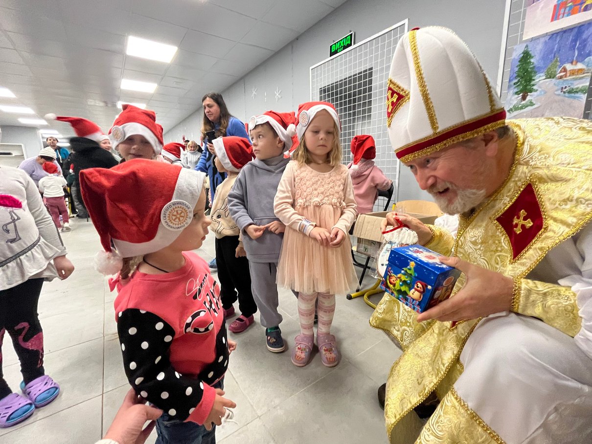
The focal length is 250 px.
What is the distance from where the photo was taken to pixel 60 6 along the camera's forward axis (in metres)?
2.86

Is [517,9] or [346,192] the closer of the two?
[346,192]

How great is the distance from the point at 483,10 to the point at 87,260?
15.7 feet

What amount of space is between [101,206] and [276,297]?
1.14 metres

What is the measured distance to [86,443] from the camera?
3.50ft

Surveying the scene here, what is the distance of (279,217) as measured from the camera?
1311mm

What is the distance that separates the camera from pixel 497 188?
743 mm

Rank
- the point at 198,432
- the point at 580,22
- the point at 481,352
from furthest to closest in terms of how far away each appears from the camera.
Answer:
the point at 580,22, the point at 198,432, the point at 481,352

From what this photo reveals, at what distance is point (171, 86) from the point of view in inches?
220

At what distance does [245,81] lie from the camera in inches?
197

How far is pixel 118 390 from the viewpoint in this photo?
4.31 feet

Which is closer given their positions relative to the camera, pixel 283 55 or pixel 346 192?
pixel 346 192

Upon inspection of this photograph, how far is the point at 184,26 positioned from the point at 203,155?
7.51 ft

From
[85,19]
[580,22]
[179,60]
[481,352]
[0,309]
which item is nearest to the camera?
[481,352]

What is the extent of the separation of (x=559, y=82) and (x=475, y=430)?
1857 mm

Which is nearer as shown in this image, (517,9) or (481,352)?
(481,352)

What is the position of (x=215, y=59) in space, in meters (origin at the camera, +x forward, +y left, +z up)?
(4.29, 1.36, 2.73)

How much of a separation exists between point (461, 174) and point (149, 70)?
5.74 metres

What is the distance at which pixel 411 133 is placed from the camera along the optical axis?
2.27 feet

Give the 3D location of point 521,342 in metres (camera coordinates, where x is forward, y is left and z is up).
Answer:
(0.56, -0.49, -0.26)

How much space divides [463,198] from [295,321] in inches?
58.6

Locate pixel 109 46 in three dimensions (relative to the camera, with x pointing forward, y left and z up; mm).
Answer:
(3793, 2769, 2609)

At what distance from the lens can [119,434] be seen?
1.56 feet
